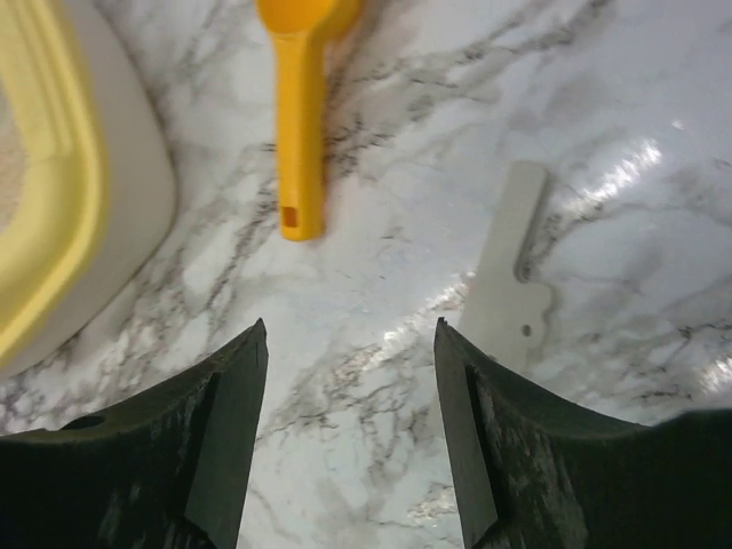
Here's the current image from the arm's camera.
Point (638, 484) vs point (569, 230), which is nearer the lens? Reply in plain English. Of point (569, 230) and point (638, 484), the one nearer the lens is point (638, 484).
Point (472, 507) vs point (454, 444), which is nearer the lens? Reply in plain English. Of point (454, 444) and point (472, 507), the one nearer the lens is point (472, 507).
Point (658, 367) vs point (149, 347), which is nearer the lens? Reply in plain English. Of point (149, 347) and point (658, 367), the one nearer the lens is point (658, 367).
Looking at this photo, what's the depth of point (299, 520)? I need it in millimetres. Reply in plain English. Along the camera's viewing axis, point (299, 520) is 306 mm out.
